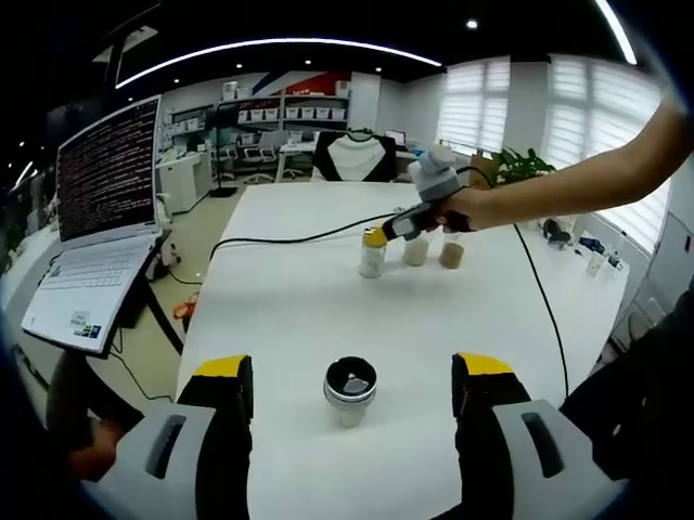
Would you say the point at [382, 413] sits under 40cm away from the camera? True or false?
True
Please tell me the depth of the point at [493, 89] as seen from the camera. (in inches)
About 84.8in
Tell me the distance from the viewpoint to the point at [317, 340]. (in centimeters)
About 30.8cm
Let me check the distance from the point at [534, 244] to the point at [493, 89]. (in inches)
About 121.5in
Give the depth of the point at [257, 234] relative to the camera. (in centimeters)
About 59.1cm
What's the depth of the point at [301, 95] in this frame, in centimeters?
About 380.0cm
